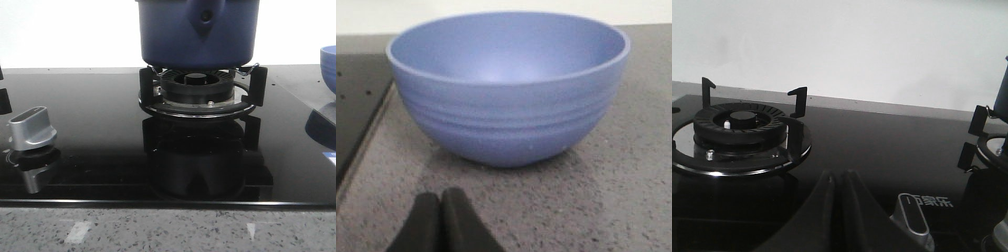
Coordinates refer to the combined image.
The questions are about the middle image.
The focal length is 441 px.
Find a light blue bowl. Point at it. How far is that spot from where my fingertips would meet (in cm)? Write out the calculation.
Where the fingertips would meet: at (445, 222), depth ≈ 11.7 cm
Light blue bowl: at (507, 85), depth ≈ 21.5 cm
Ahead = object depth - fingertip depth = 21.5 - 11.7 = 9.8 cm
Right of the fingertips ≈ 3.1 cm
Down from the fingertips ≈ -4.0 cm
Straight-line distance = sqrt(ahead^2 + right^2 + down^2) = sqrt(9.8^2 + 3.1^2 + (-4.0)^2) = 11.0 cm
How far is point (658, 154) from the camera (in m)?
0.284
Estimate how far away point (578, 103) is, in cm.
22.7
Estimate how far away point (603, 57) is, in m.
0.294
